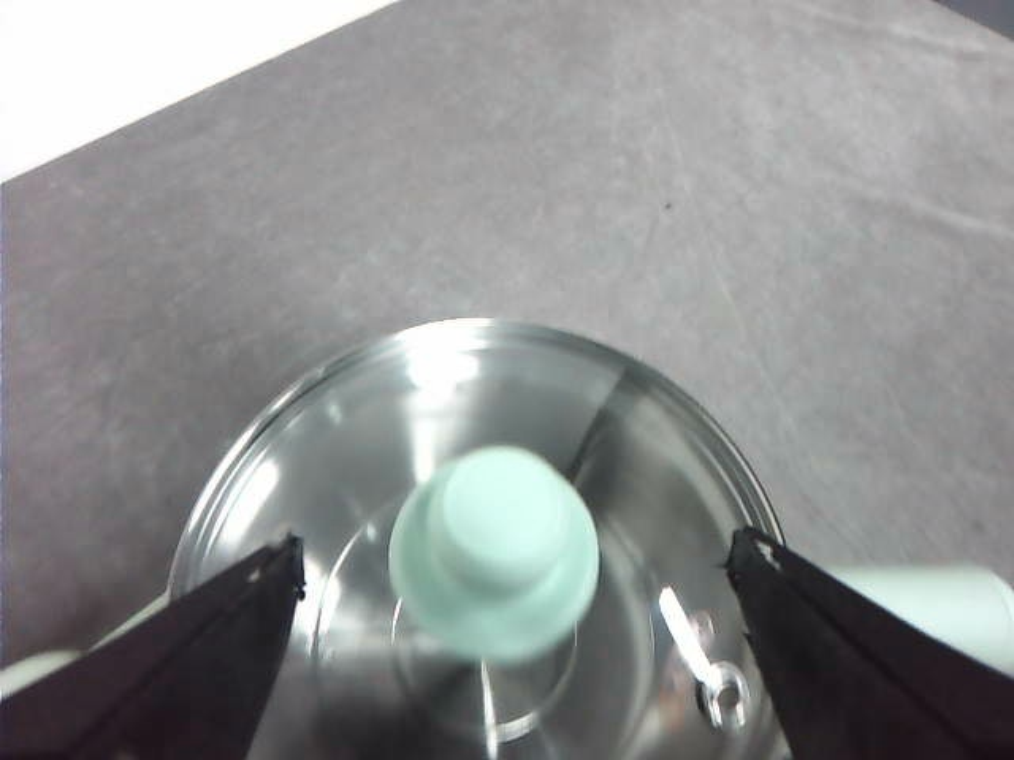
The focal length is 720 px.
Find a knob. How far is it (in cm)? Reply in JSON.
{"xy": [493, 545], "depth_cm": 14.9}
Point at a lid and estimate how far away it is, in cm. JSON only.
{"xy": [349, 459], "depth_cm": 21.6}
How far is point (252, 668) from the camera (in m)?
0.10
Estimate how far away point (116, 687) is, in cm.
7.8
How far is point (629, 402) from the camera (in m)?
0.23
